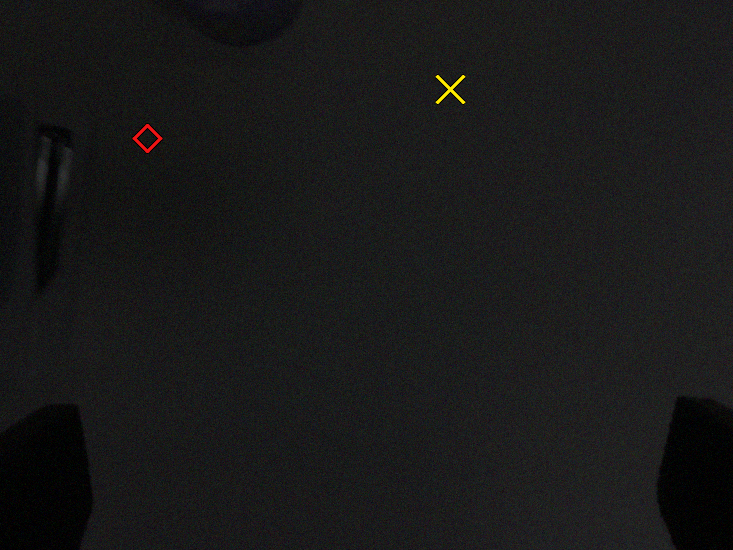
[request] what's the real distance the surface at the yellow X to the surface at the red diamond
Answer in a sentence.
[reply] Measured point to point, the surface at the yellow X and the surface at the red diamond are 15.8 centimetres apart.
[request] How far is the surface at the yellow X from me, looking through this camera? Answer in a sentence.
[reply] The range from the camera to the surface at the yellow X is 36.5 centimetres.
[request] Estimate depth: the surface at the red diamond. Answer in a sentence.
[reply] The estimated depth of the surface at the red diamond from the camera is 35.8 centimetres.
